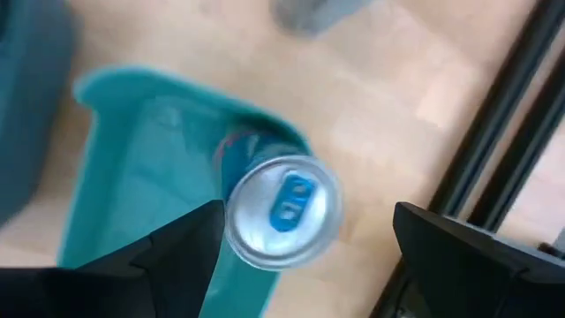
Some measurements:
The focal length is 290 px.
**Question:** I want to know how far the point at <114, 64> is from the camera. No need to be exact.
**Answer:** 22 centimeters

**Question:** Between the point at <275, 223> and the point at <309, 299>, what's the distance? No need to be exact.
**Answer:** 21 centimeters

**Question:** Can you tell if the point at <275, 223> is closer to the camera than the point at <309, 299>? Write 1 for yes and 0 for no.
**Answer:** 1

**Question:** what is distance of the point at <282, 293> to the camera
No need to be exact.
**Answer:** 29 centimeters

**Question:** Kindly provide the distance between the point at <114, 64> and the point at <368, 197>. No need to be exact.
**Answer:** 25 centimeters

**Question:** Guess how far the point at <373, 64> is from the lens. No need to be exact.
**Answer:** 25 centimeters

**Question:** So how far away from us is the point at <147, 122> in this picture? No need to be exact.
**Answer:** 23 centimeters

